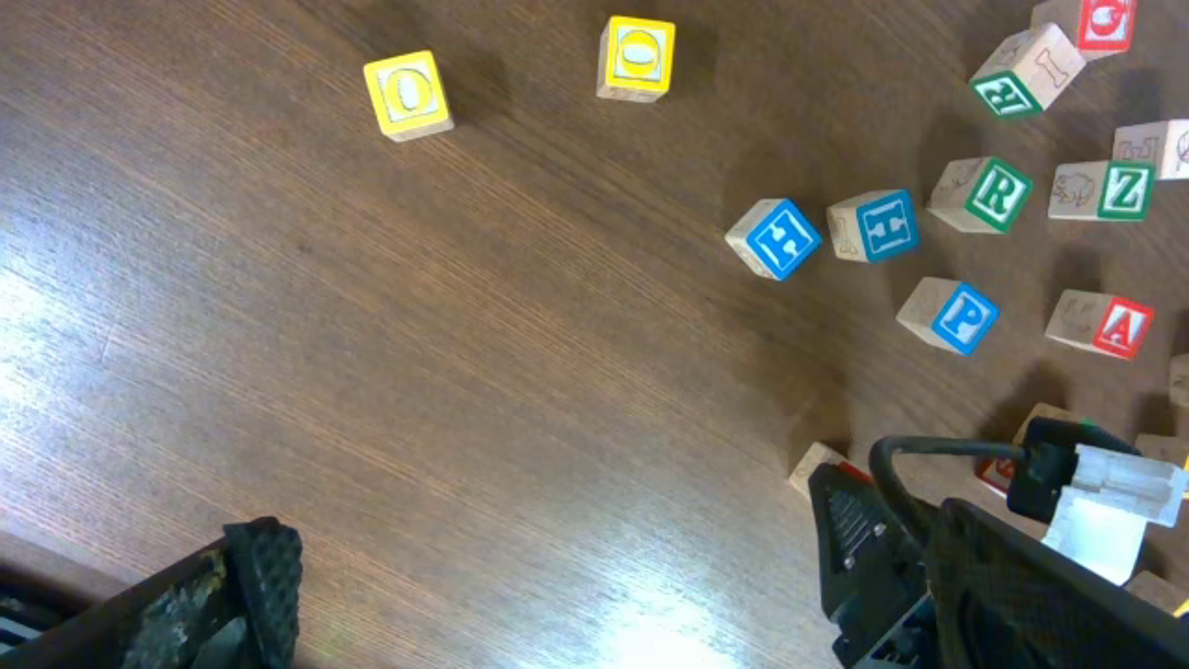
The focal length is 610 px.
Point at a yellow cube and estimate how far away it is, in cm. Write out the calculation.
Position in the image: (638, 38)
Edge pixels: (601, 56), (671, 63)
Apparent span = √((671 − 601)² + (63 − 56)²) = 70 px
Actual span ≈ 3.2 cm
Distance = focal length × actual span / apparent span = 610 × 3.2 / 70 = 27.9 cm
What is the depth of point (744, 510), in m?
0.360
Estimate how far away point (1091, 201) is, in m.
0.322
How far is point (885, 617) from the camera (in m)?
0.240
